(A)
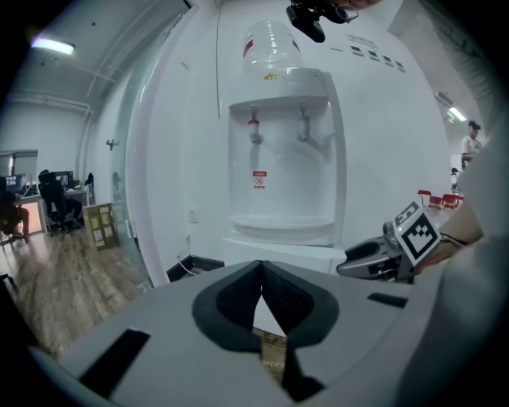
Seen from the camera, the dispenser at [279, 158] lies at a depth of 28 cm.
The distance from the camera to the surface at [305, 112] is 24 cm.
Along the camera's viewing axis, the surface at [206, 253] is 68 cm out.
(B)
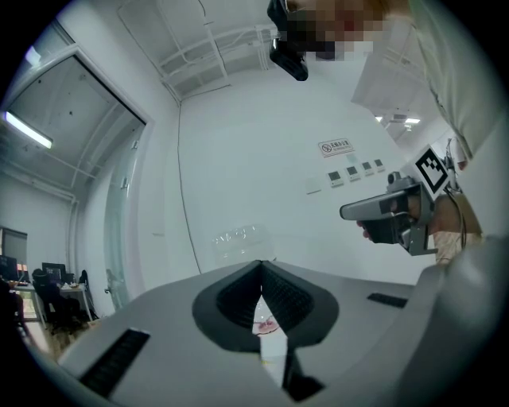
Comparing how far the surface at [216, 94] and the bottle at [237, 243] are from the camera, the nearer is the bottle at [237, 243].
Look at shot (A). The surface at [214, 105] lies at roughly 54 cm from the camera.
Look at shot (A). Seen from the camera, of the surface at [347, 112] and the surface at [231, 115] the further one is the surface at [347, 112].
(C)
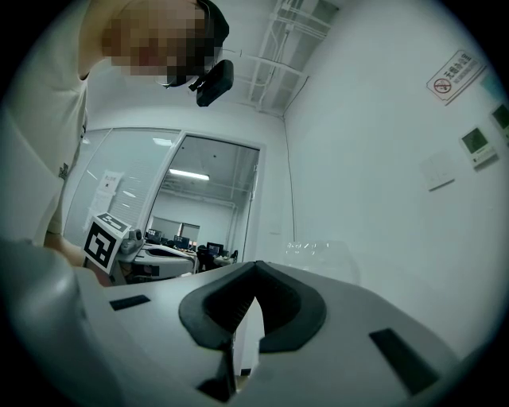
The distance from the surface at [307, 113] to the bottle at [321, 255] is 116 cm.
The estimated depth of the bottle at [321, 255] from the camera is 31 cm.
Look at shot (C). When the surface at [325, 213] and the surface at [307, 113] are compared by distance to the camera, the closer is the surface at [325, 213].
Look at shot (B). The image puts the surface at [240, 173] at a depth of 73 cm.
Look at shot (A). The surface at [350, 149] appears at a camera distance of 45 cm.
